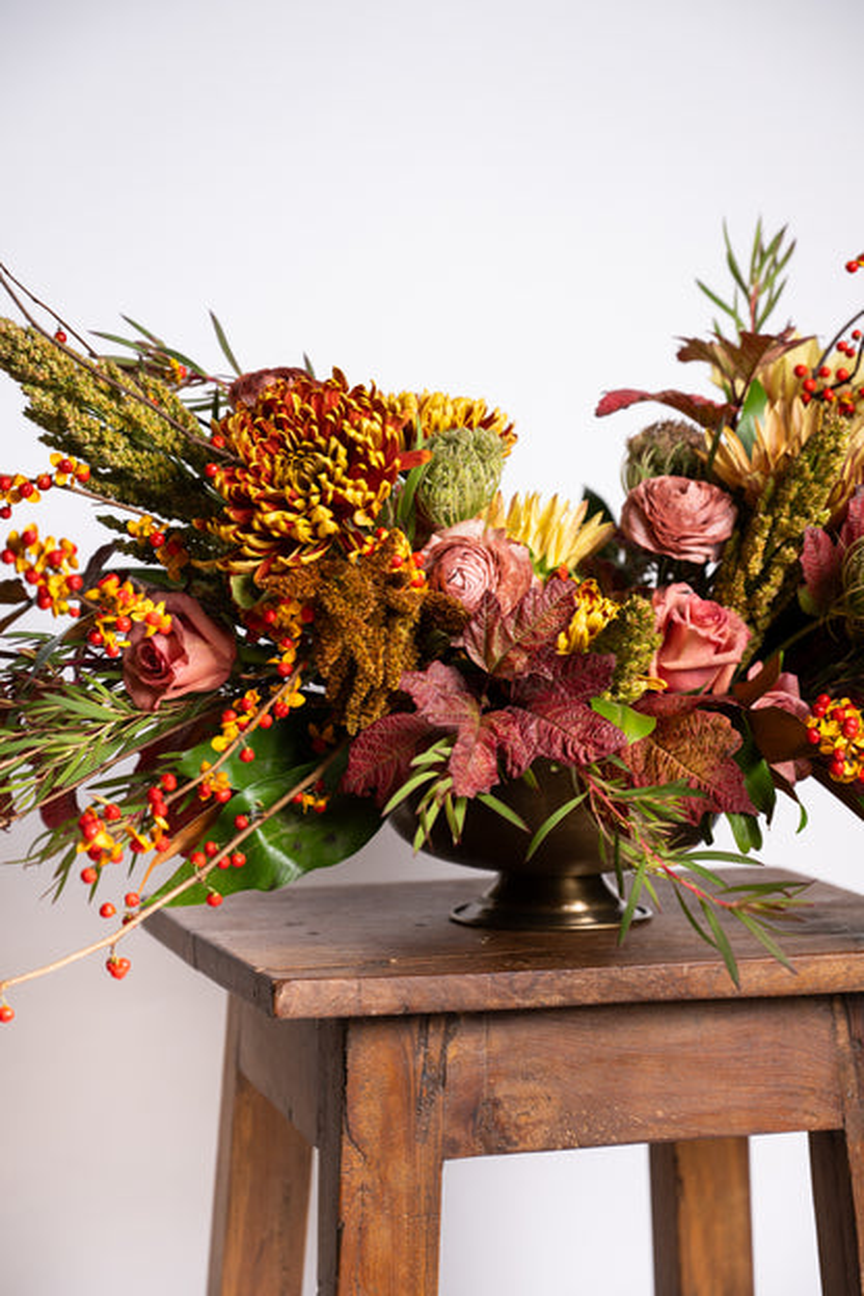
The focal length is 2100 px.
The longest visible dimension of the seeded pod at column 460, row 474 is 0.2 feet.
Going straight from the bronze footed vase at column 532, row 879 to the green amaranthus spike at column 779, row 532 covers 0.9 feet.
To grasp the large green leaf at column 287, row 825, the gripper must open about 0.3 feet.
